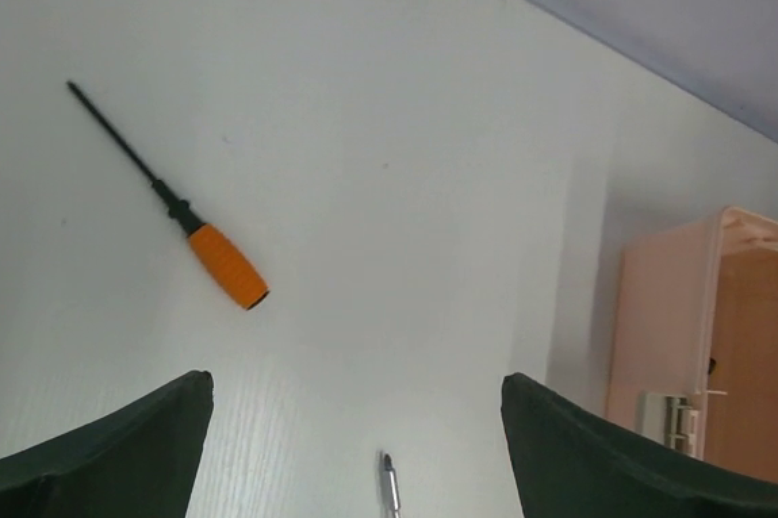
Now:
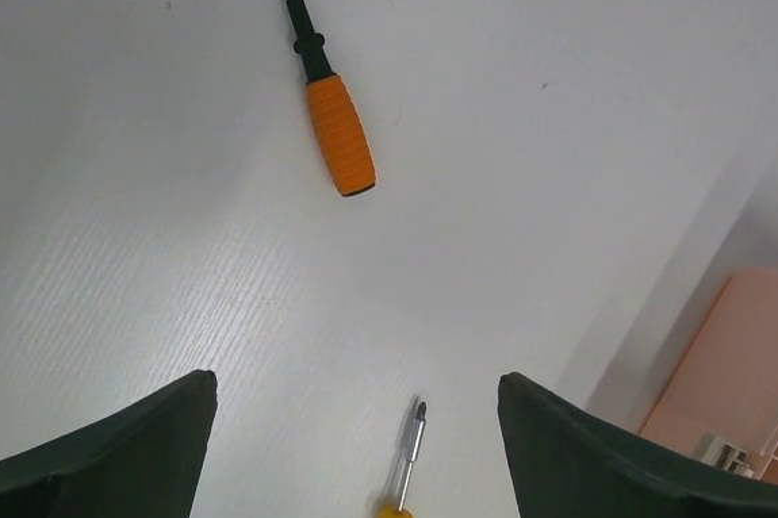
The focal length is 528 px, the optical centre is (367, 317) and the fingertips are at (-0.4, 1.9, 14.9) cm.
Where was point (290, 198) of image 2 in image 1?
[205, 325]
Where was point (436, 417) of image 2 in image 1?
[403, 464]
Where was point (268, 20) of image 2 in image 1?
[143, 203]
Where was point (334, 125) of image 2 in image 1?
[219, 260]
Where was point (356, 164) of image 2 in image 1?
[247, 282]
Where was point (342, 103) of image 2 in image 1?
[219, 242]
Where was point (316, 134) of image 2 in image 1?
[208, 270]
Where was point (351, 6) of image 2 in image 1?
[202, 170]
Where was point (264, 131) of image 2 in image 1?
[167, 283]
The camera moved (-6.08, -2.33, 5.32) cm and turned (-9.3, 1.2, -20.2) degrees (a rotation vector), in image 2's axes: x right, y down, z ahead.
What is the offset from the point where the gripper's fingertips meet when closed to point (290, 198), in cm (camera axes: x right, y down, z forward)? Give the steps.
Same point in image 1: (205, 325)
Lens distortion: small
Corrected for the turn = (205, 325) rotated by (9.3, -1.2, 20.2) degrees = (212, 180)
Parallax in x = 212 − 290 = -78 px
Pixels from centre = 212 − 367 = -155 px
Depth = (focal length × move right − pixels from centre × move ahead) ÷ parallax = (528 × (-6.08) − (-155) × 5.32) ÷ (-78) = (-3210.24 − (-824.6)) ÷ (-78) = -2385.64 ÷ (-78) = 30.6 cm
Right of the camera = (x − centre x) × depth ÷ focal length = (290 − 367) × 30.6 ÷ 528 = -4.5 cm
Down from the camera = (y − centre y) × depth ÷ focal length = (198 − 317) × 30.6 ÷ 528 = -6.9 cm
Offset = (right, down, depth) − fingertips = (-4.5, -6.9, 30.6) − (-0.4, 1.9, 14.9) = (-4.1, -8.8, 15.7) cm
If I closed now, would that point be between the fingertips? no
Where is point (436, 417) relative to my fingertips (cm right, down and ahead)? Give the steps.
Same point in image 1: (403, 464)
Lens distortion: small
Corrected for the turn = (403, 464) rotated by (9.3, -1.2, 20.2) degrees = (355, 378)
Parallax in x = 355 − 436 = -81 px
Pixels from centre = 355 − 367 = -12 px
Depth = (focal length × move right − pixels from centre × move ahead) ÷ parallax = (528 × (-6.08) − (-12) × 5.32) ÷ (-81) = (-3210.24 − (-63.84)) ÷ (-81) = -3146.4 ÷ (-81) = 38.8 cm
Right of the camera = (x − centre x) × depth ÷ focal length = (436 − 367) × 38.8 ÷ 528 = 5.1 cm
Down from the camera = (y − centre y) × depth ÷ focal length = (417 − 317) × 38.8 ÷ 528 = 7.3 cm
Offset = (right, down, depth) − fingertips = (5.1, 7.3, 38.8) − (-0.4, 1.9, 14.9) = (5.5, 5.4, 23.9) cm
If I closed now, would that point be between the fingertips? no
